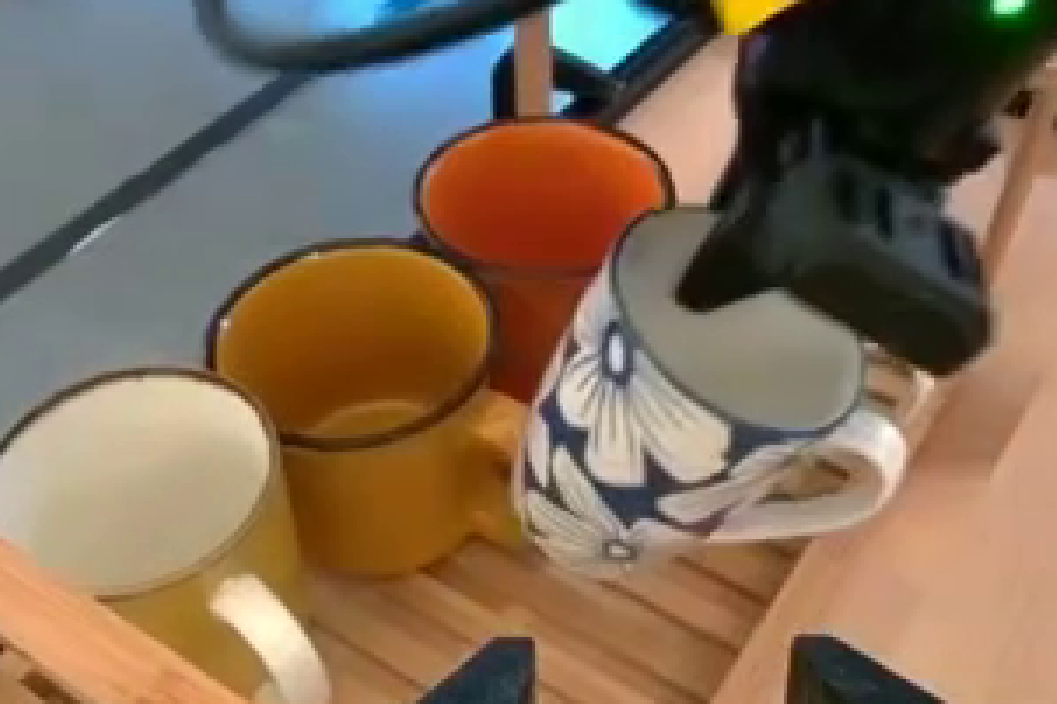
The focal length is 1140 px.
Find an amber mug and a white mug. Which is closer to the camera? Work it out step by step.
Amber mug: at (351, 334), depth ≈ 47.8 cm
White mug: at (694, 401), depth ≈ 30.5 cm
Depths: 30.5 < 47.8
Closer to the camera: white mug
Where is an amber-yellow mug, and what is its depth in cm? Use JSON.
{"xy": [134, 474], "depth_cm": 36.7}
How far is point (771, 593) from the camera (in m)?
0.471
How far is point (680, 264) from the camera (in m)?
0.334
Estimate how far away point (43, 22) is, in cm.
255.3
